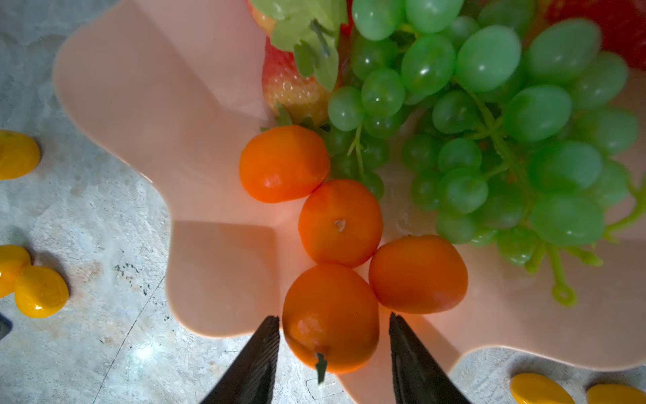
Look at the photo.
Q1. The small orange fruit at pixel [330, 309]: how wide (cm)?
A1. 3.8 cm

Q2. Could you work out the distance between the fruit bowl at pixel [158, 72] and the small orange fruit at pixel [330, 309] (cm)?
A2. 11.9 cm

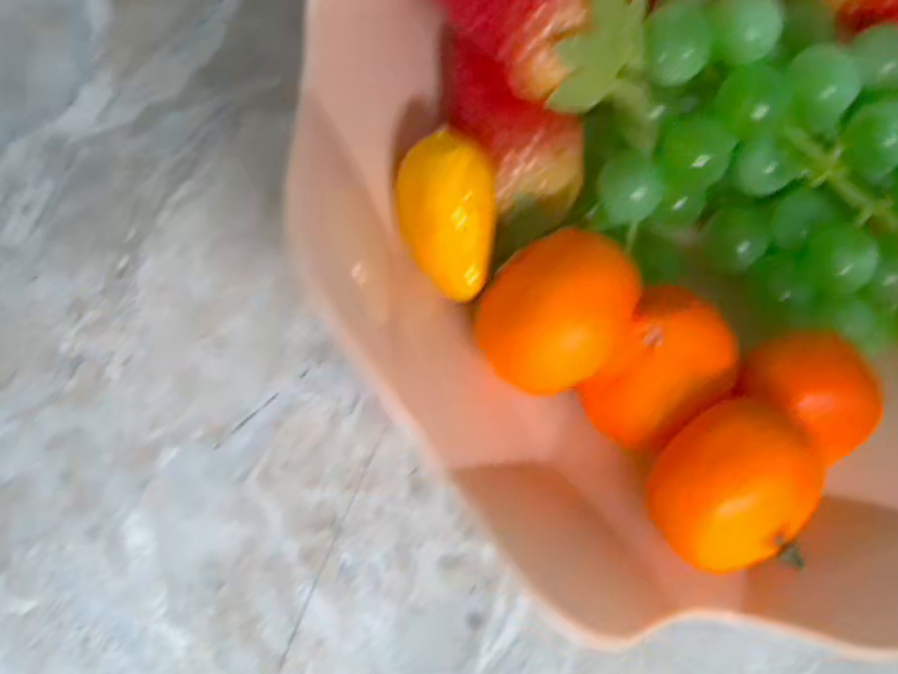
Q3. The tangerine at pixel [562, 297]: how wide (cm)?
A3. 4.2 cm

